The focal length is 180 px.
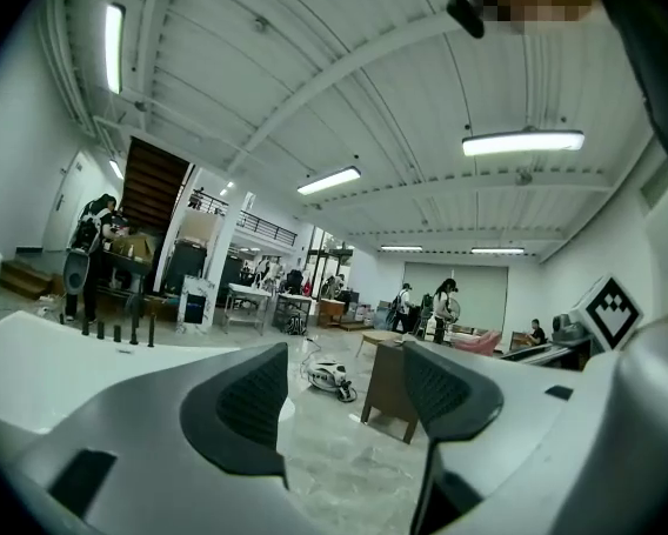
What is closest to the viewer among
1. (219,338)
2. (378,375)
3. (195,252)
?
(378,375)

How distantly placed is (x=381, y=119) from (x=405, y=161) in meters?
0.70

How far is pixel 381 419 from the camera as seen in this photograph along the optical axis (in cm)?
133.1

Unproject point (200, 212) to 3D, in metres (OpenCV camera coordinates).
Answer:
(-3.325, -1.329, 3.755)

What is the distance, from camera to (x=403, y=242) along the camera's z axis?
435.4 centimetres

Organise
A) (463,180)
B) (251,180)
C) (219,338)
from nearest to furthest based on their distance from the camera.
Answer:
1. (463,180)
2. (219,338)
3. (251,180)

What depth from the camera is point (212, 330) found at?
2.57 metres

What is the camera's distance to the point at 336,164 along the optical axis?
238.3cm

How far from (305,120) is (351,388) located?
316.6cm

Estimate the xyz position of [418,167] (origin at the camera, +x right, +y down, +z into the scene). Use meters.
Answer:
(1.109, -1.340, 2.008)

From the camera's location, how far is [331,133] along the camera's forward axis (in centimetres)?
182.1

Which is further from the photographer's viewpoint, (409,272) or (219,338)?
(409,272)

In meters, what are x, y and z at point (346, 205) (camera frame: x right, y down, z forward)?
(0.226, -1.181, 3.219)

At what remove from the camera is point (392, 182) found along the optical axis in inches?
98.66

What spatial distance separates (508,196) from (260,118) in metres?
3.67

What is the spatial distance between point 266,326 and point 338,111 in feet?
12.98

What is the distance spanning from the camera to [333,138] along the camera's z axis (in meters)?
1.89

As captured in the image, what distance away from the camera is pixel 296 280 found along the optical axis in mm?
4795

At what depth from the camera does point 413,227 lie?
3894mm

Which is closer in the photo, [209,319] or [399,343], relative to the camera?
[399,343]

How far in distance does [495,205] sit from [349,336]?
4.23 meters

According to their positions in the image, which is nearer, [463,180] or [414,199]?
[463,180]

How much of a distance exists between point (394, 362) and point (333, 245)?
4.08 meters
